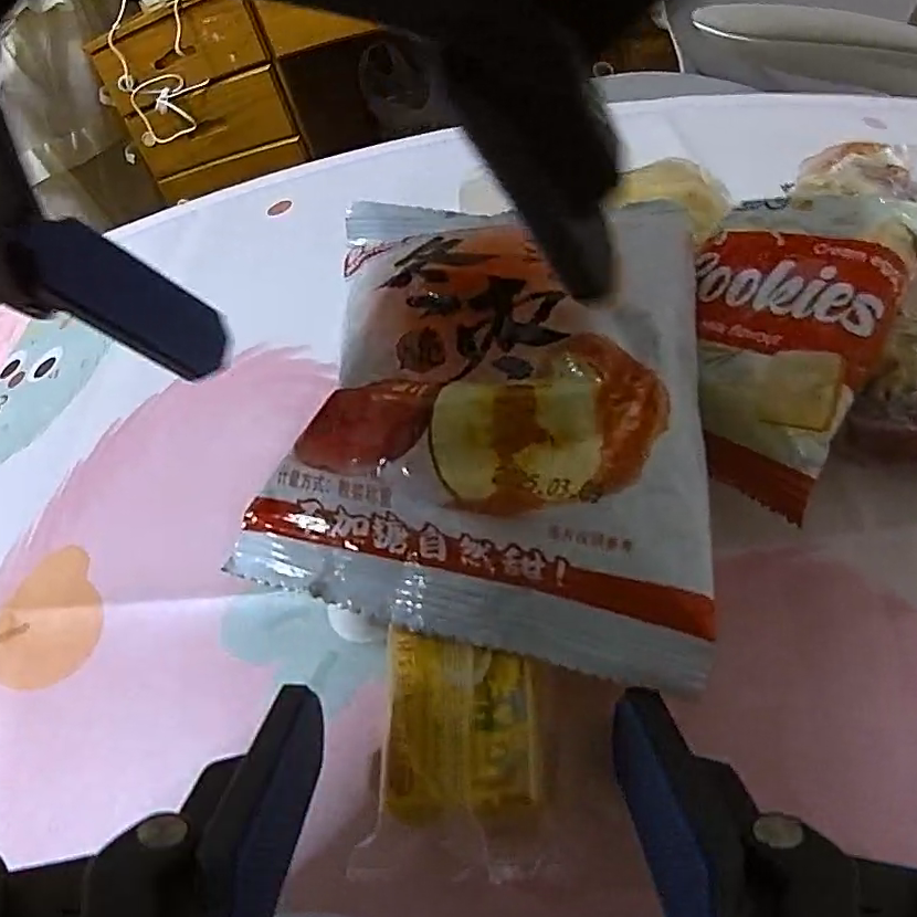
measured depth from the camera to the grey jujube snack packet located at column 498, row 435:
12.2 cm
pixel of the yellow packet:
column 465, row 735
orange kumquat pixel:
can't see any orange kumquat
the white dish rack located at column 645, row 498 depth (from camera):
no white dish rack visible
